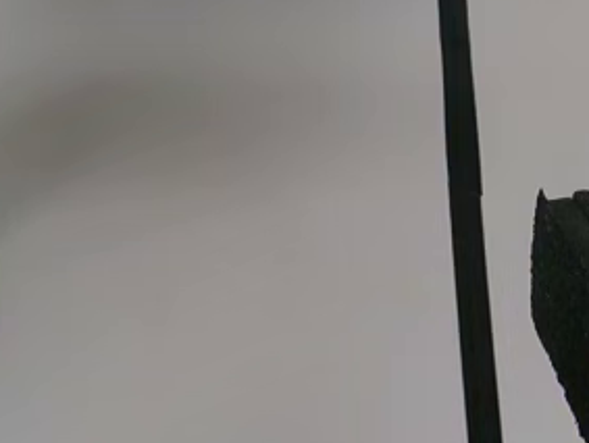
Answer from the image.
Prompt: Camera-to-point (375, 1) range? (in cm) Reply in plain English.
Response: Depth: 51.4cm.

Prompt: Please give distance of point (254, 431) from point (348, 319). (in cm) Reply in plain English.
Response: 7.5cm

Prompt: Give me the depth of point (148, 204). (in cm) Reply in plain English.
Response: Approximately 46.1cm.

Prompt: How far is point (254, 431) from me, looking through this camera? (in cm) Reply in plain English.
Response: Roughly 41.9cm.

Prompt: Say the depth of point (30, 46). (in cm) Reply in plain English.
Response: Maybe 49.8cm.

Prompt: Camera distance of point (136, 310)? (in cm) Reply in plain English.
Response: Around 44.0cm.

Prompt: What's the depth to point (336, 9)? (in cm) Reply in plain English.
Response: Maybe 51.1cm.

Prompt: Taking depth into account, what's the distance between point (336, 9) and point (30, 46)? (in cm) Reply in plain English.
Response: approx 19.0cm

